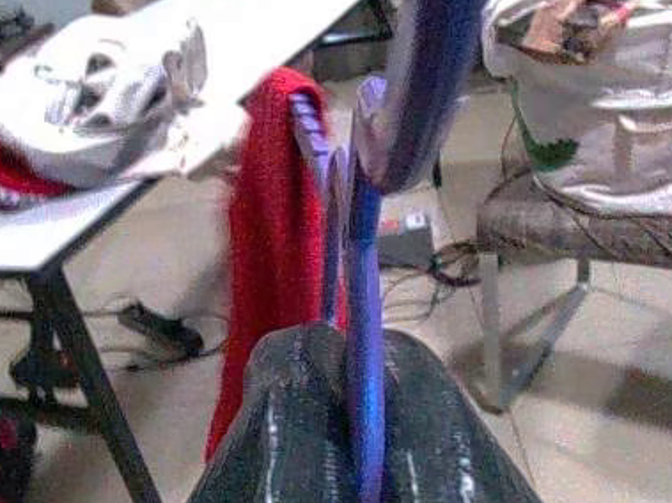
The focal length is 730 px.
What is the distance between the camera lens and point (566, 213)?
41.51 inches

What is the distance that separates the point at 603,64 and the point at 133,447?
72.8 centimetres

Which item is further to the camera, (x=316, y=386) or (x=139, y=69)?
(x=139, y=69)

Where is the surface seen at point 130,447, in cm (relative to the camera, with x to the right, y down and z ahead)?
(-22.9, 21.8, 77.9)

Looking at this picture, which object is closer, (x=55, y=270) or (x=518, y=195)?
(x=55, y=270)

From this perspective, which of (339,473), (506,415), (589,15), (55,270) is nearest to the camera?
(339,473)

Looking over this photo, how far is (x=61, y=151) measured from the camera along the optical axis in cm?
69.6

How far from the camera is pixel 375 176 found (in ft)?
0.218

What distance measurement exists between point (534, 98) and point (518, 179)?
6.18 inches

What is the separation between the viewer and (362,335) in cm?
7.6

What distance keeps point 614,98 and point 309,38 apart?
441 millimetres

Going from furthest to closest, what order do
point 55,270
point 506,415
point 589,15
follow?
point 506,415 > point 589,15 > point 55,270

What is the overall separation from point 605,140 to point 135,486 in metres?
0.738

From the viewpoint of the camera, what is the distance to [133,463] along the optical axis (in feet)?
2.569

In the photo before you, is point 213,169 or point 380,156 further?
point 213,169

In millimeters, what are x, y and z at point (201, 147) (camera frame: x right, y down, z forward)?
(-147, -112, 783)

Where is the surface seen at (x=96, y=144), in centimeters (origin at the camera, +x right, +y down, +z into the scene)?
(-23.5, -10.5, 69.8)

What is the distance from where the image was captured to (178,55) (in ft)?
2.423

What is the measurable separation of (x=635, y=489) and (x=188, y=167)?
32.23 inches

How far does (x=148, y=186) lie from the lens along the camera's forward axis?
2.394 feet

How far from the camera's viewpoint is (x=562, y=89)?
98.6cm

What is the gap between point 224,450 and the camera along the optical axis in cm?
7.0
